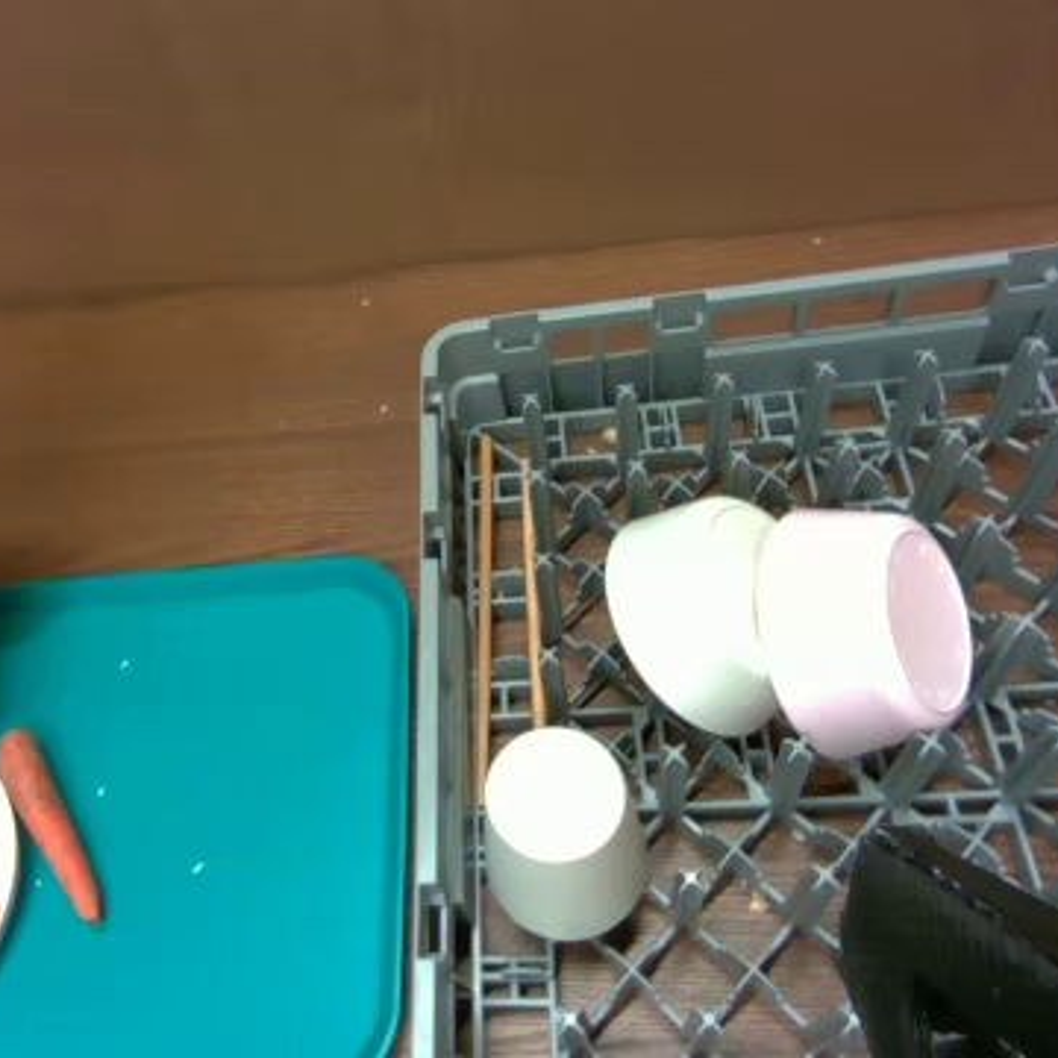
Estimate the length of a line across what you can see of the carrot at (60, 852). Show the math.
Physical size ≈ 12.5 cm
Opposite edges: (6, 733), (92, 923)
Apparent size = √((92 - 6)² + (923 - 733)²) = 209 px
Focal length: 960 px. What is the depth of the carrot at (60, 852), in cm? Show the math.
Distance from the camera = focal length × physical size / apparent size = 960 × 12.5 / 209 = 57.4 cm
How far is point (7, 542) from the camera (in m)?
0.70
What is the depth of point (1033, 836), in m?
0.44
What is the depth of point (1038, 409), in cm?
54.0
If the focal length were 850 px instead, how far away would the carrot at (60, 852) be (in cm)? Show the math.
Distance from the camera = focal length × physical size / apparent size = 850 × 12.5 / 209 = 50.8 cm
